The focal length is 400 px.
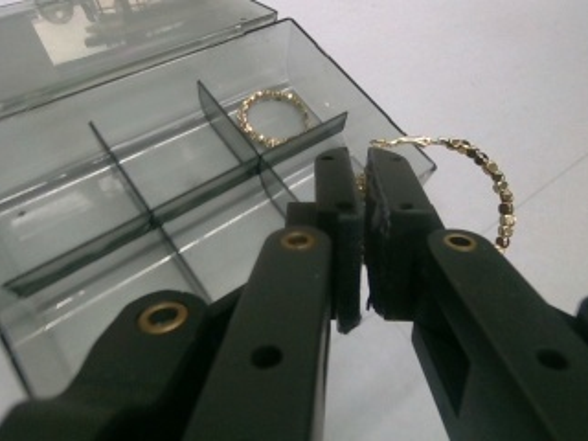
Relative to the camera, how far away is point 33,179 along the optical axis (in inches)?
8.17

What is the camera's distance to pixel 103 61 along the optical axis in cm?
24.9

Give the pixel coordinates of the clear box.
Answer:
[78, 212]

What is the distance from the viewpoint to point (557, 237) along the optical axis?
229 millimetres

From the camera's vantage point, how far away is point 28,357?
144 millimetres

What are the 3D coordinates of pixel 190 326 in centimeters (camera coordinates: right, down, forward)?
(-1.6, 1.6, 6.4)

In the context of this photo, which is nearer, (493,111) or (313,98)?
(313,98)

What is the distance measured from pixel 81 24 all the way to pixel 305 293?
10.77 inches

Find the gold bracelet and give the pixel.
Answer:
[482,169]

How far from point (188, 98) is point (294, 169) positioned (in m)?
0.07

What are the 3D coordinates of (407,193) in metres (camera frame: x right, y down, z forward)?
(0.027, -0.006, 0.092)

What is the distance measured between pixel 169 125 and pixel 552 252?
0.24 m

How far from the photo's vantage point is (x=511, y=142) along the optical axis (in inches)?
10.36

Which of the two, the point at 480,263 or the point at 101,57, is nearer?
the point at 480,263

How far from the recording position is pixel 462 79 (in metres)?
0.29

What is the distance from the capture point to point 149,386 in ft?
0.17

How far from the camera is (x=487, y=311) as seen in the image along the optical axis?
59 mm

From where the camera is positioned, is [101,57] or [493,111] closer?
[101,57]
